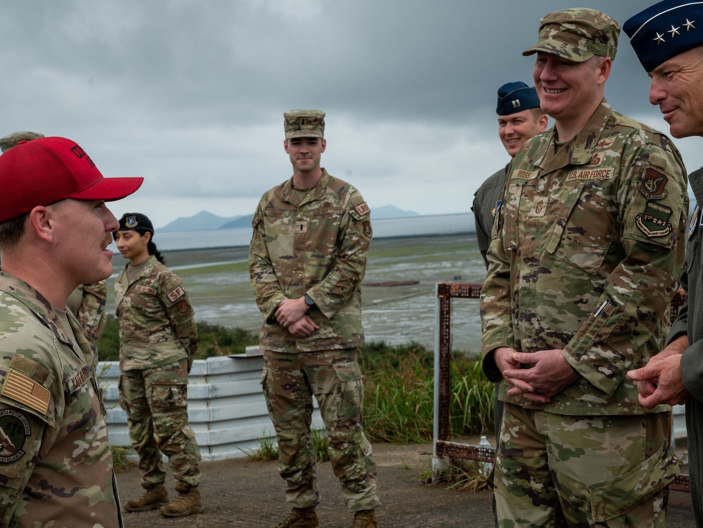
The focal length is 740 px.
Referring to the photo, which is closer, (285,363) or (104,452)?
(104,452)

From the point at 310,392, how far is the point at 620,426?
9.07ft

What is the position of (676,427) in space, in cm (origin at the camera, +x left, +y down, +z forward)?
(-284, 143, 638)

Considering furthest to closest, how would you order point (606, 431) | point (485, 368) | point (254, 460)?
1. point (254, 460)
2. point (485, 368)
3. point (606, 431)

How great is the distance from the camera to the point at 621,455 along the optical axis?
2.75 m

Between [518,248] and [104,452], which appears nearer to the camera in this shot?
[104,452]

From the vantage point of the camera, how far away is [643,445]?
2.77m

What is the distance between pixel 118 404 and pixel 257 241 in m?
3.67

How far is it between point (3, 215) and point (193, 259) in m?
57.1

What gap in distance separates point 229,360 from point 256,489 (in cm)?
179

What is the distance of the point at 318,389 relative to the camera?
16.5 feet

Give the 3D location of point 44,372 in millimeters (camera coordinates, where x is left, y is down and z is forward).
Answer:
(790, 279, 1919)

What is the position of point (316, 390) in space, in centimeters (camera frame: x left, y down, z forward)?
(24, 86, 506)

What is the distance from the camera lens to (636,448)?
2761mm

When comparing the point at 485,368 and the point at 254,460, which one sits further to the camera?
the point at 254,460

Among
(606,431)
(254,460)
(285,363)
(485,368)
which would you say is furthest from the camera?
(254,460)

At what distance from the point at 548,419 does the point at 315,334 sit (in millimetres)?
2349

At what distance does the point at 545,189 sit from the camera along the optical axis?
3.06 m

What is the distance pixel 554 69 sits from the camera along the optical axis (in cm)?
301

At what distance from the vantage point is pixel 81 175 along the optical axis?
2.22 m

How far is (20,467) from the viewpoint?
1856mm

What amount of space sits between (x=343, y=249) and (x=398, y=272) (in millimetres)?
28415

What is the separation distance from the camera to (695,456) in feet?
7.74
